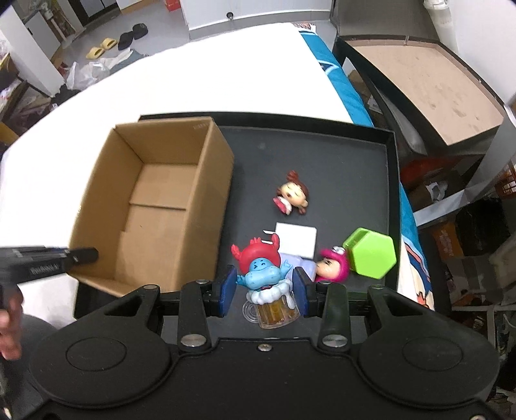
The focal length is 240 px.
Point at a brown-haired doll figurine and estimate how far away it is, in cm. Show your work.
Location: (292, 194)
Opposite edges: (283, 212), (303, 183)
Span in the image = sqrt((303 - 283)**2 + (212 - 183)**2) = 35 px
Actual span ~ 4.2 cm
Depth = focal length * actual span / span in the image = 240 * 4.2 / 35 = 28.8 cm
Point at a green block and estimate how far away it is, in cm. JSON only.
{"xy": [370, 250], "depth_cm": 23.0}
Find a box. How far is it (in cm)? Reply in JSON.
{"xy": [153, 207], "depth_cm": 31.1}
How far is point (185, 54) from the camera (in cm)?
43.8
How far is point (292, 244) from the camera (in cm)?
26.9
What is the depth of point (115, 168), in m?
0.277
